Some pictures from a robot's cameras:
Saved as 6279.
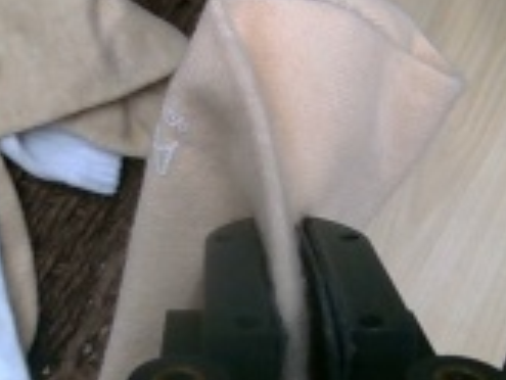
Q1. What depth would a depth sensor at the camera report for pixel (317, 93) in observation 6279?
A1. 12.0 cm.

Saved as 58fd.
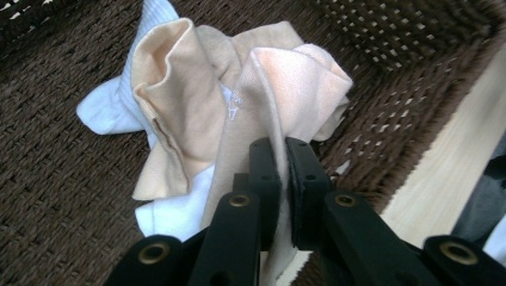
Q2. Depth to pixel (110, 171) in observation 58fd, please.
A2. 20.4 cm.

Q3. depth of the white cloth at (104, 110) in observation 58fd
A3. 19.7 cm.

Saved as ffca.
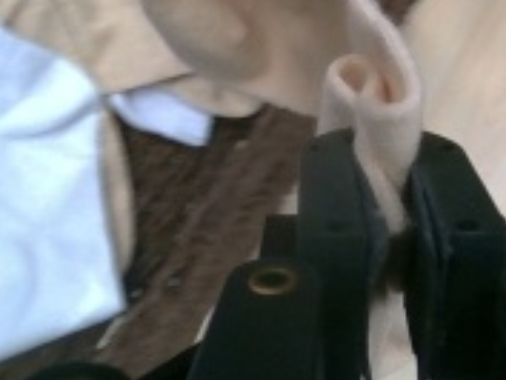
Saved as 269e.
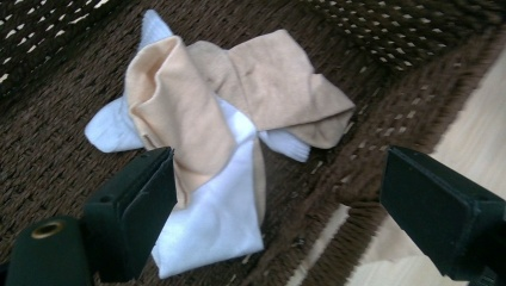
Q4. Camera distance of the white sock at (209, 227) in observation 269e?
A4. 19.7 cm.

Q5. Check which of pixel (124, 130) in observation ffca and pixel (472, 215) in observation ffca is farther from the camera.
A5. Pixel (124, 130) in observation ffca.

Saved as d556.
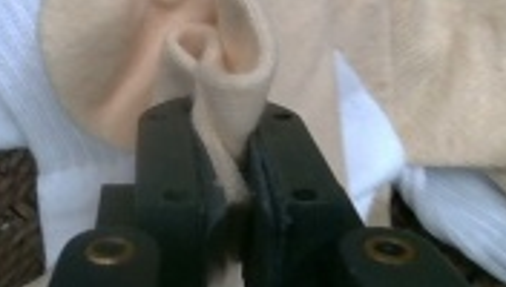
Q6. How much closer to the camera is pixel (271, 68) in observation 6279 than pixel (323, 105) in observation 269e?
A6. 10.6 cm.

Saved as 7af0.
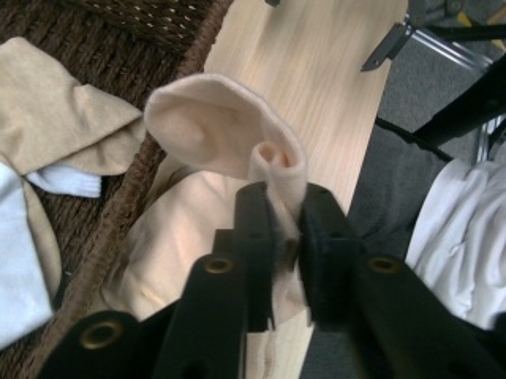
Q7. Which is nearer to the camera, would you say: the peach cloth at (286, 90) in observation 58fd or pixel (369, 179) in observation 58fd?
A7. The peach cloth at (286, 90) in observation 58fd.

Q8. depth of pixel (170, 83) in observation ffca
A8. 28.1 cm.

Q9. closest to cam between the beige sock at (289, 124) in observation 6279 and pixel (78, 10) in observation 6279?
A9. The beige sock at (289, 124) in observation 6279.

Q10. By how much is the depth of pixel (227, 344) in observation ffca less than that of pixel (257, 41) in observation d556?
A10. 2.3 cm.

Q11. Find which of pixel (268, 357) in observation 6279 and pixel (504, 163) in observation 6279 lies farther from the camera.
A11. Pixel (504, 163) in observation 6279.

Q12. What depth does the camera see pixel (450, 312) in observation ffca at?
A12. 7.7 cm.

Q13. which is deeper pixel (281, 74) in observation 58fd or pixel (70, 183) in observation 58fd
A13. Pixel (70, 183) in observation 58fd.

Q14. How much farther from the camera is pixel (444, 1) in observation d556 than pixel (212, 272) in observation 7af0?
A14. 9.9 cm.

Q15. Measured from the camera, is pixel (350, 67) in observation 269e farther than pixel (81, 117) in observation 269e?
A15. Yes.

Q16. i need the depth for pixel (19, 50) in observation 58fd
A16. 19.9 cm.

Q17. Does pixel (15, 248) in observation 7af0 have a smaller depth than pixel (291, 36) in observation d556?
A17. No.

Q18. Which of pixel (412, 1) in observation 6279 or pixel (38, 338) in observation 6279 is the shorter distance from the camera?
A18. Pixel (38, 338) in observation 6279.

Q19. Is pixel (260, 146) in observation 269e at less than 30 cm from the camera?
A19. Yes.

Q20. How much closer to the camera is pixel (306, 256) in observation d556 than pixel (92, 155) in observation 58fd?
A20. 12.3 cm.

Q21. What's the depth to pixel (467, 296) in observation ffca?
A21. 7.5 cm.

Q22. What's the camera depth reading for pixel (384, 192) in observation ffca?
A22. 9.2 cm.

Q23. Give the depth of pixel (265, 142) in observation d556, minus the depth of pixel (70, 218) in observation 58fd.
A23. -10.3 cm.

